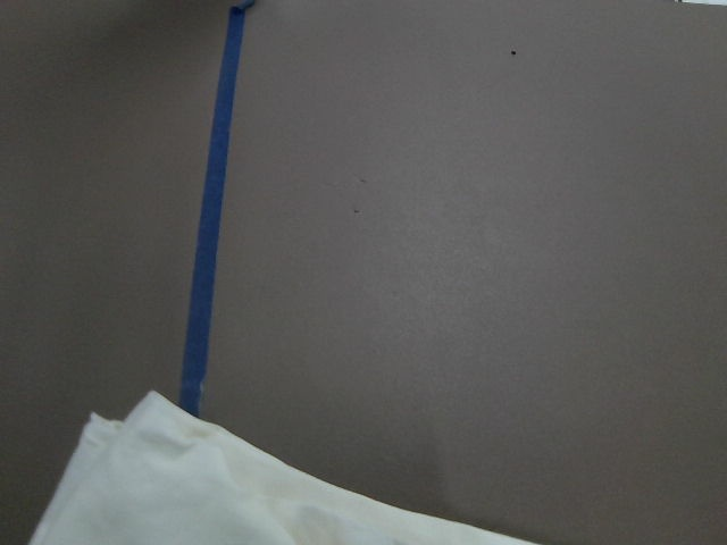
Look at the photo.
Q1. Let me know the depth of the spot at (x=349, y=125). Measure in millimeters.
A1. Roughly 308 mm from the viewpoint.

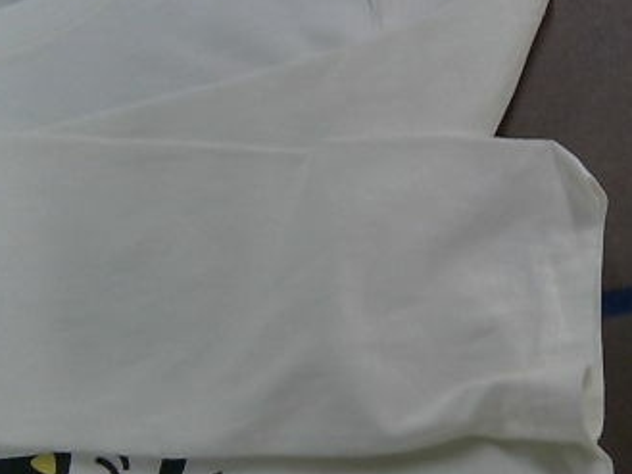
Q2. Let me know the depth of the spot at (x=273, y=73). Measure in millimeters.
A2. Roughly 380 mm from the viewpoint.

